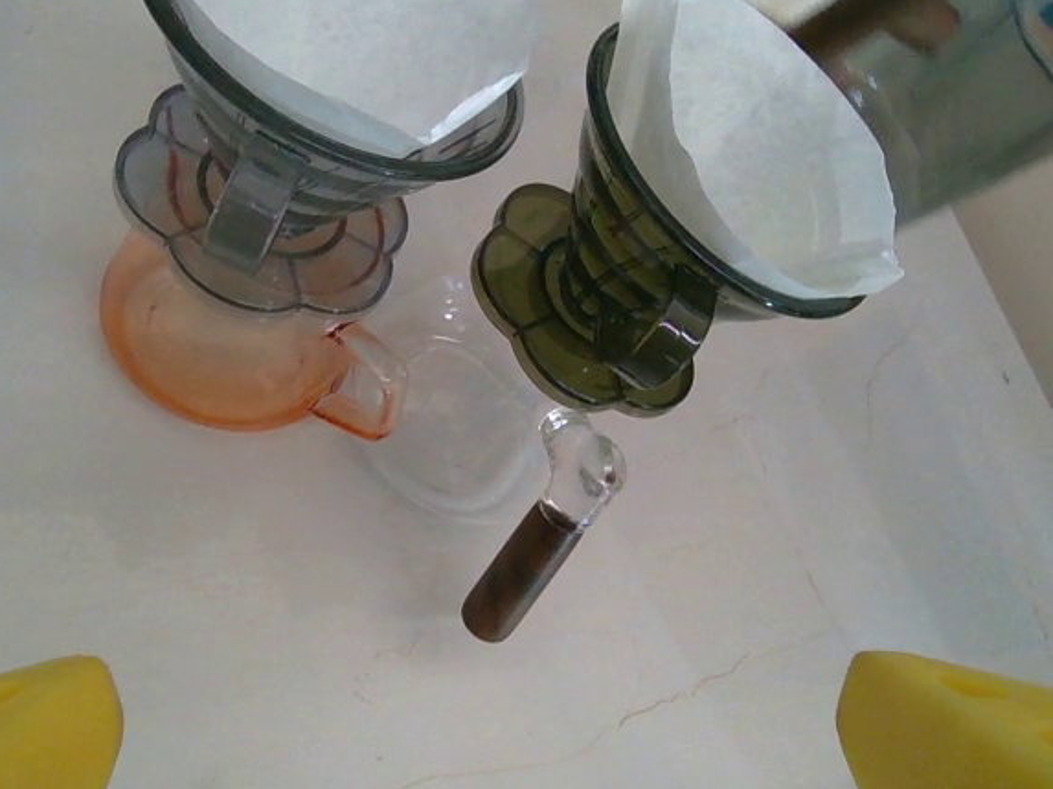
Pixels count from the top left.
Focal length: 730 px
The real width of the brown tube at (535,550) is roughly 20mm.
